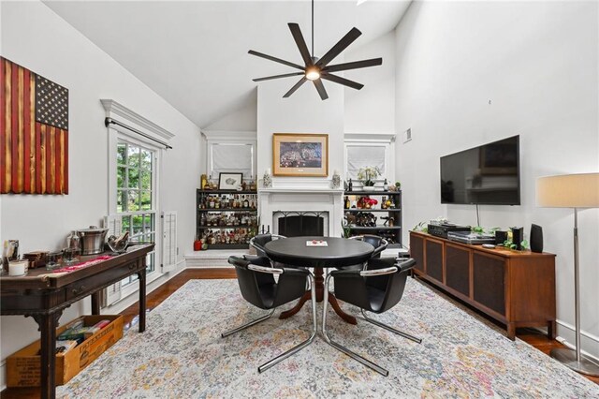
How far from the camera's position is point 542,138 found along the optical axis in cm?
230

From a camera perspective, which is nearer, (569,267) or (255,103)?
(569,267)

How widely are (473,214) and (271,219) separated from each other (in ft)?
10.2

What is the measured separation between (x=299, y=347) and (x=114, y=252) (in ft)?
5.37

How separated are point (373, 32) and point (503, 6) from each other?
291 cm

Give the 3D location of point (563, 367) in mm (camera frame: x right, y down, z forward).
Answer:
(1843, 1171, 1747)

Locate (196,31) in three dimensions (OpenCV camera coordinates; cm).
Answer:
(-118, -192, 286)

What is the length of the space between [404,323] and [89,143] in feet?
11.0

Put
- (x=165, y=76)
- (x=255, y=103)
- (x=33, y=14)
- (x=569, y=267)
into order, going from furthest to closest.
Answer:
1. (x=255, y=103)
2. (x=165, y=76)
3. (x=569, y=267)
4. (x=33, y=14)

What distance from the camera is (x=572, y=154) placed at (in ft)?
6.72

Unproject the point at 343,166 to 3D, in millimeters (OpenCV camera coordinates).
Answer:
(827, -632, 4766)

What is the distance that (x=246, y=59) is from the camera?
375 cm

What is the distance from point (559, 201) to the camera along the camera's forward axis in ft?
5.94

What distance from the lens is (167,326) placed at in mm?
2326

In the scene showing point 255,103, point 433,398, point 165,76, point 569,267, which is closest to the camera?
point 433,398

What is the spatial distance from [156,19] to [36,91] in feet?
4.28

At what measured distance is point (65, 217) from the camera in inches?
79.6

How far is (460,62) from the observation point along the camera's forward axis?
3.40 meters

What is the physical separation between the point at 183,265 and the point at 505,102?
16.6 ft

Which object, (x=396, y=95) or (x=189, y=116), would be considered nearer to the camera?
(x=189, y=116)

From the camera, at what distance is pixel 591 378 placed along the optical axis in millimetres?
1669

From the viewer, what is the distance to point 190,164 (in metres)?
4.56

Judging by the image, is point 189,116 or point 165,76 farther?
point 189,116
